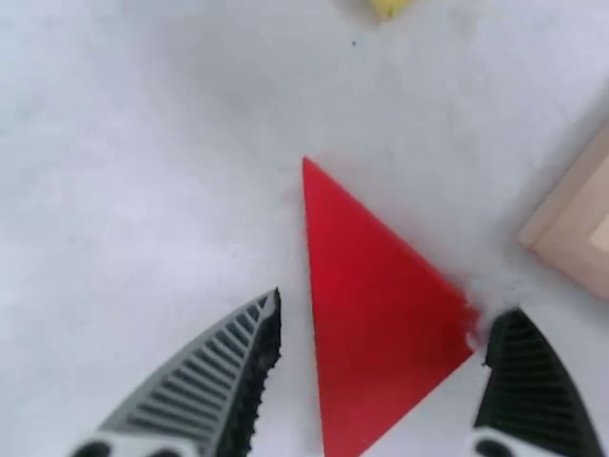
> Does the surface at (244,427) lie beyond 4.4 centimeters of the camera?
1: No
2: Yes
2: Yes
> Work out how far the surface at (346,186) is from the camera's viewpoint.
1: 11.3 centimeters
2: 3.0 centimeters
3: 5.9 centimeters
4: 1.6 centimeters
1: 11.3 centimeters
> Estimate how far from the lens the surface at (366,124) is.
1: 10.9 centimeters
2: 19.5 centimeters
1: 10.9 centimeters
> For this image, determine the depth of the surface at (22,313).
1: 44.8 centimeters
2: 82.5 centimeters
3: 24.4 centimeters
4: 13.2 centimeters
4: 13.2 centimeters
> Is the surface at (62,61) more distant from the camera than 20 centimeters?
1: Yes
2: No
2: No
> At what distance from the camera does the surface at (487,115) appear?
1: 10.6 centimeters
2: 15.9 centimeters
1: 10.6 centimeters
